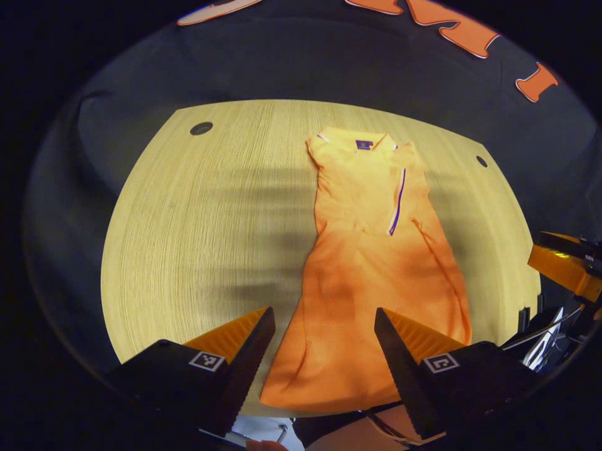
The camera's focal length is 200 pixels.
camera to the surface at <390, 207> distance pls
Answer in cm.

32.2

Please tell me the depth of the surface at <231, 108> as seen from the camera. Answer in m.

0.440

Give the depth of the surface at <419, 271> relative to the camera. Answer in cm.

27.6

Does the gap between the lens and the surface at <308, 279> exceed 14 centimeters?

Yes

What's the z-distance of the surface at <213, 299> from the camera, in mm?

250

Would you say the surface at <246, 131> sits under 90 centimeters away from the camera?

Yes

